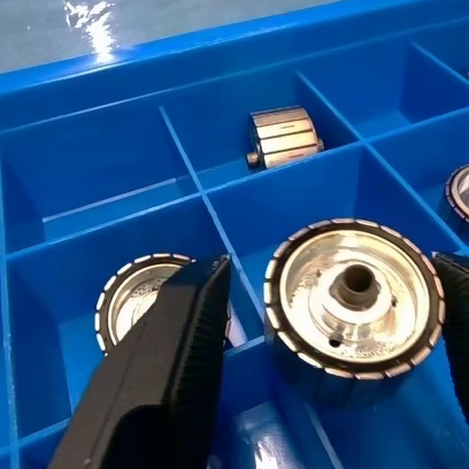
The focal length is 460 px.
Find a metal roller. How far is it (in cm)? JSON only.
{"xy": [355, 310], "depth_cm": 9.0}
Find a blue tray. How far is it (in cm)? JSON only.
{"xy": [15, 351], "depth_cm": 10.3}
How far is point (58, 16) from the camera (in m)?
0.32
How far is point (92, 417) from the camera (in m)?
0.06
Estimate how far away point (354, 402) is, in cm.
9.5
